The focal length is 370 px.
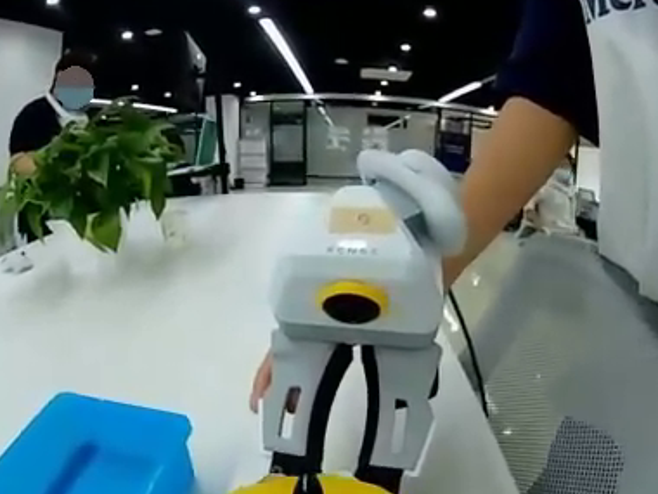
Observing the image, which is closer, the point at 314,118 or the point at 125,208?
the point at 125,208

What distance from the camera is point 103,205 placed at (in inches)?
21.33

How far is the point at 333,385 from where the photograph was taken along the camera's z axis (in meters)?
0.179

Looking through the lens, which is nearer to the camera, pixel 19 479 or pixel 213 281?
pixel 19 479

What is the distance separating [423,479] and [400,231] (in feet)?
0.604

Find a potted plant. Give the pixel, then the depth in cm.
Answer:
[92,174], 48.7 cm

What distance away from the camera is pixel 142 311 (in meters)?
0.470

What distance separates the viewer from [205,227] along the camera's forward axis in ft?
3.311

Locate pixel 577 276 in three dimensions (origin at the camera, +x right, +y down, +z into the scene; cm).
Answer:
(23.4, 1.6, 28.6)

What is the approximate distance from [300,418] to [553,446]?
24.0cm

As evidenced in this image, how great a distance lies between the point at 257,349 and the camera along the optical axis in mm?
385

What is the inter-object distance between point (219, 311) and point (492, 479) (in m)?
0.393

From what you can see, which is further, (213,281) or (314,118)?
(314,118)

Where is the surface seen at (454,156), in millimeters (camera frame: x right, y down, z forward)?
(1981, -1478, 5465)

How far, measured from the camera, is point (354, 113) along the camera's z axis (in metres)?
5.281

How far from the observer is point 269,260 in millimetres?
706

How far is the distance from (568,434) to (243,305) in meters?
0.428

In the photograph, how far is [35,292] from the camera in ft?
1.741
